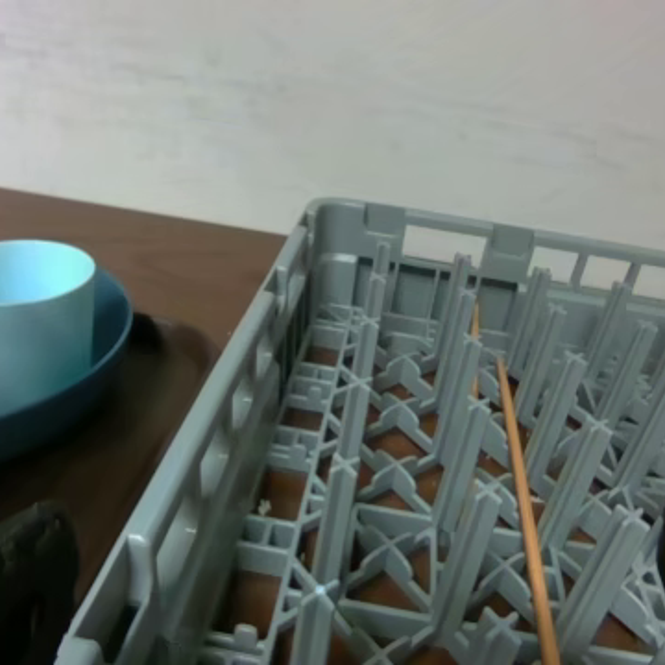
Operator: How far forward is the light blue cup, measured from the fingertips along where the gripper points?
A. 9.6 inches B. 25.4 inches C. 15.6 inches D. 41.5 inches
Robot: A
Operator: The grey rack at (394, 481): still ahead of the fingertips after they advance 3 inches in the direction they face?
A. No B. Yes
Robot: B
Operator: Left or right: which way must the jaws travel to line up with the grey rack?
A. left B. right
Robot: B
